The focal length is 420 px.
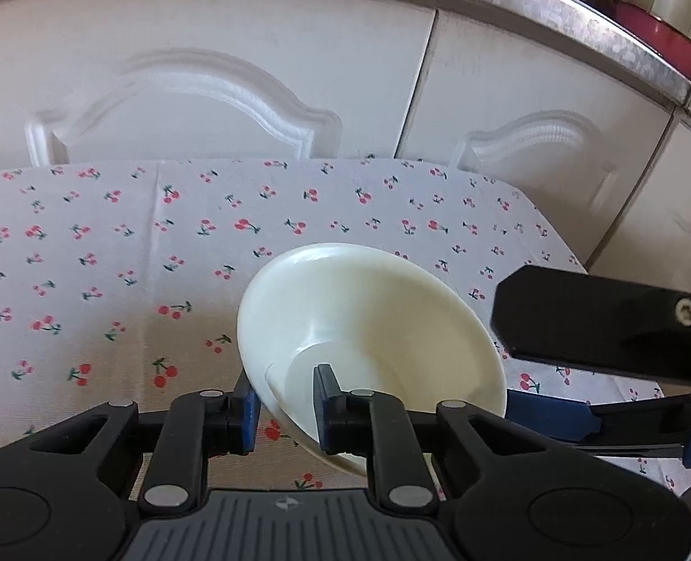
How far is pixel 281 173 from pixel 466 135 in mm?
157

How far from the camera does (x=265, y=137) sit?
11.11 inches

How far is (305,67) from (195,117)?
83mm

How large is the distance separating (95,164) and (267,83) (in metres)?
0.13

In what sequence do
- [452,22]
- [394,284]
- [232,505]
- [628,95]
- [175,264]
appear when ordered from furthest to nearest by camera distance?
1. [628,95]
2. [452,22]
3. [175,264]
4. [394,284]
5. [232,505]

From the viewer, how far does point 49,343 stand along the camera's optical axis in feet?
0.49

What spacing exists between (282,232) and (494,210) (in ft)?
0.57

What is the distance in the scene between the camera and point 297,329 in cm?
15.2

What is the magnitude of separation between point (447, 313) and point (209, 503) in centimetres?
11.8

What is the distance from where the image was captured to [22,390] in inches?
5.10

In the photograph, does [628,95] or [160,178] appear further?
[628,95]

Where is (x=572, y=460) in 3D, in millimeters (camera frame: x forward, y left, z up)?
(65, -44, -34)

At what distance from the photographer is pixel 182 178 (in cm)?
25.1

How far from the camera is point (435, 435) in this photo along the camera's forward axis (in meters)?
0.09

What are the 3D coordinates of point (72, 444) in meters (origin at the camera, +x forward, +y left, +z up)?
(0.066, 0.054, -0.034)

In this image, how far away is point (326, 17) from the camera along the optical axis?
0.748ft

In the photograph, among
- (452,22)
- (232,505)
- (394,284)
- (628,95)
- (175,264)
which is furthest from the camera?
(628,95)

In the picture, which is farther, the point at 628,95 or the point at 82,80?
the point at 628,95

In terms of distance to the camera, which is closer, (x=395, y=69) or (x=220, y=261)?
(x=220, y=261)

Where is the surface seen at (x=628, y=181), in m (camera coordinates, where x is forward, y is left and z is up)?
(0.388, -0.331, 0.110)

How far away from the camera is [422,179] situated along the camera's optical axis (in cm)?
31.3

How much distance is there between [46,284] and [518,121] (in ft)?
1.18

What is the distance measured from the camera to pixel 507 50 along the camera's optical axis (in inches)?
10.44
